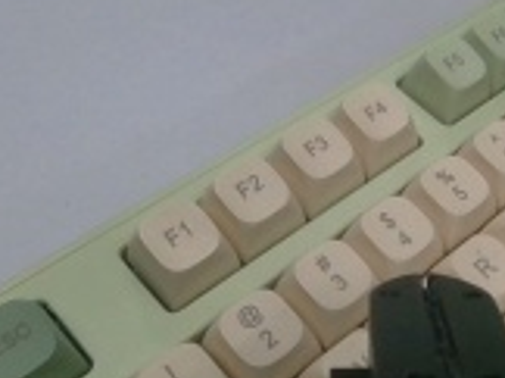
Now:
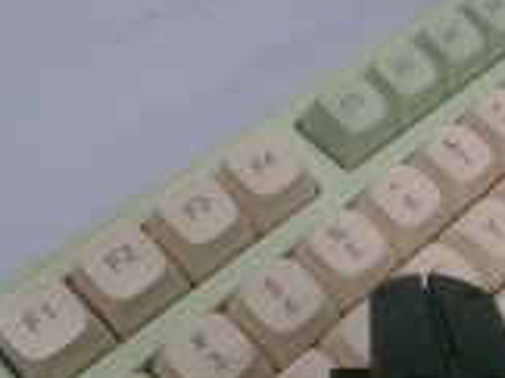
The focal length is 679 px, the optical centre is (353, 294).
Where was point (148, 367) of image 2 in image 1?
[273, 284]
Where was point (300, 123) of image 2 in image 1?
[402, 81]
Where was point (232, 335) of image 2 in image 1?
[351, 260]
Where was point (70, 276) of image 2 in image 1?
[202, 200]
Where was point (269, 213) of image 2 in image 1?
[379, 158]
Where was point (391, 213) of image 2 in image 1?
[492, 162]
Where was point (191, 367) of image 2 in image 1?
[316, 285]
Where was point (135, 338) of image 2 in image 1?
[258, 262]
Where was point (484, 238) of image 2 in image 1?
out of view
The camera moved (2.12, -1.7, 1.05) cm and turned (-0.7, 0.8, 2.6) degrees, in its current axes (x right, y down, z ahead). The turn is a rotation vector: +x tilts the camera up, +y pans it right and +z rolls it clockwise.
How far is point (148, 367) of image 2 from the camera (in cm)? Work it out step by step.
Same point in image 1: (273, 284)
Lens distortion: small
Without the rotation = (273, 284) rotated by (0.7, -0.8, -2.6) degrees = (263, 280)
Shift in x = 263 - 148 = 115 px
Pixels from centre = 263 - 353 = -90 px
Depth = (focal length · move right - pixels from centre · move ahead) / shift = (679 · 2.12 - (-90) · 1.05) / 115 = (1439.48 - (-94.5)) / 115 = 1533.98 / 115 = 13.3 cm
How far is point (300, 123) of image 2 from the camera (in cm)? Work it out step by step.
Same point in image 1: (402, 81)
Lens distortion: small
Without the rotation = (402, 81) rotated by (0.7, -0.8, -2.6) degrees = (383, 70)
Shift in x = 383 - 300 = 83 px
Pixels from centre = 383 - 353 = 30 px
Depth = (focal length · move right - pixels from centre · move ahead) / shift = (679 · 2.12 - 30 · 1.05) / 83 = (1439.48 - 31.5) / 83 = 1407.98 / 83 = 17.0 cm
